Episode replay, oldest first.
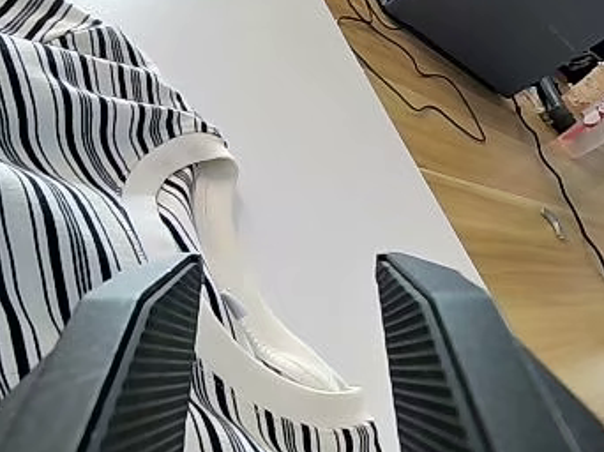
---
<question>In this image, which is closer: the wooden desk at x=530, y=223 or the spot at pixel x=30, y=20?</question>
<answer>the spot at pixel x=30, y=20</answer>
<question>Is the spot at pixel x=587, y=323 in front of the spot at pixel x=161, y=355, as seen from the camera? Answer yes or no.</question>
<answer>no</answer>
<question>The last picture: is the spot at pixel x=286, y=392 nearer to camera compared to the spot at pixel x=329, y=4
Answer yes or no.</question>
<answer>yes</answer>
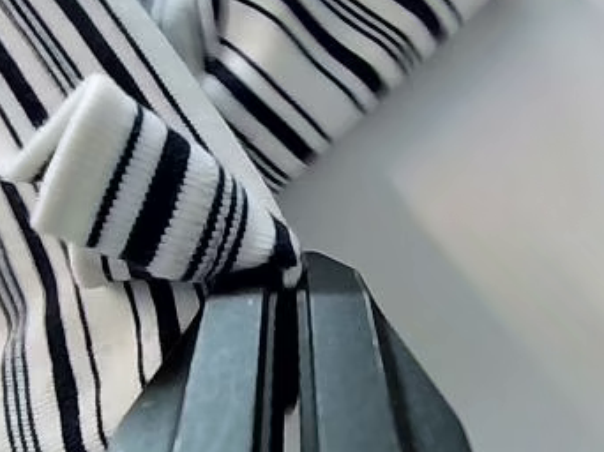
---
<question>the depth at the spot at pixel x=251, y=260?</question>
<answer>7.9 cm</answer>
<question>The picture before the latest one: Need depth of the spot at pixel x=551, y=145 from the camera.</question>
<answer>89.5 cm</answer>
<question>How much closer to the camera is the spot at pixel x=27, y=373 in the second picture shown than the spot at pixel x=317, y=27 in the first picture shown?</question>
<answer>37.9 cm</answer>
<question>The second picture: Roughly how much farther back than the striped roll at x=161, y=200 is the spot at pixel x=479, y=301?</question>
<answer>4.4 cm</answer>
